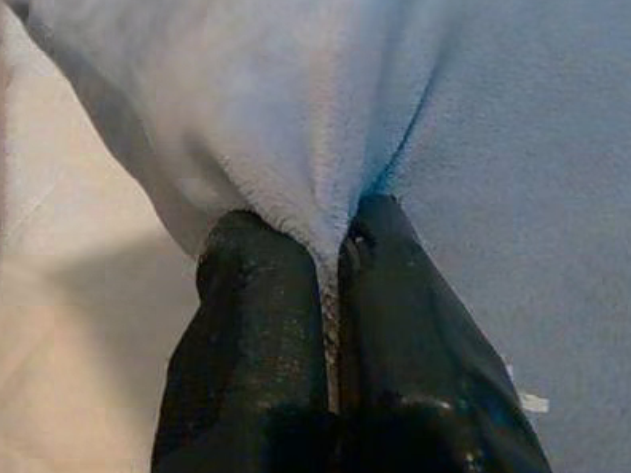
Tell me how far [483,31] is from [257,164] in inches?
2.48

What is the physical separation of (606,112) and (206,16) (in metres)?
0.083

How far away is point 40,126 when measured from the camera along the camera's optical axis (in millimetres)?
512

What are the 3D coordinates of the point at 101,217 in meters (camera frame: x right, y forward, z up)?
(-0.143, 0.425, 0.012)

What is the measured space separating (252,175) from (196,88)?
32 millimetres

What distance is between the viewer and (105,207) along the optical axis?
431 millimetres

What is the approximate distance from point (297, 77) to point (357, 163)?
1.8cm

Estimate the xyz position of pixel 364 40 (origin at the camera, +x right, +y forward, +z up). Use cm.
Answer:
(0.8, 10.5, 3.2)

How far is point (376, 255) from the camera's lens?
7.6 cm

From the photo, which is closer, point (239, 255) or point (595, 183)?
point (239, 255)

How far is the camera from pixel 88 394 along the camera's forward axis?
1.072 ft

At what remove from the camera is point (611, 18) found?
5.38 inches

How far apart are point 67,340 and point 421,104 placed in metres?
0.296

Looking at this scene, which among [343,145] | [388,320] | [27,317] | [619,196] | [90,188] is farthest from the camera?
[90,188]

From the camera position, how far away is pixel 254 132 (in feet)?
0.293

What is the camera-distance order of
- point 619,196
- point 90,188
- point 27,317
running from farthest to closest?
point 90,188, point 27,317, point 619,196

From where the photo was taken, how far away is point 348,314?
0.236 ft

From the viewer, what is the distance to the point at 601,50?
0.131m

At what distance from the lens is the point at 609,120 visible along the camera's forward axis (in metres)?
0.123

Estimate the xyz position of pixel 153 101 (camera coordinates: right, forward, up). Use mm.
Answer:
(-33, 130, 28)

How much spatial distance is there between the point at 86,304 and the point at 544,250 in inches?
12.26

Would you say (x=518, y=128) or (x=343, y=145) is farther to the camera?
(x=518, y=128)

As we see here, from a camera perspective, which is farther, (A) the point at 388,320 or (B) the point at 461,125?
(B) the point at 461,125
